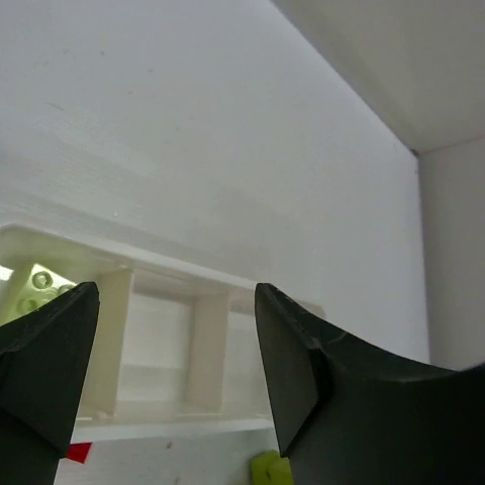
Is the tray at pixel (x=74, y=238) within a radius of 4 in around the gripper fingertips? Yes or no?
Yes

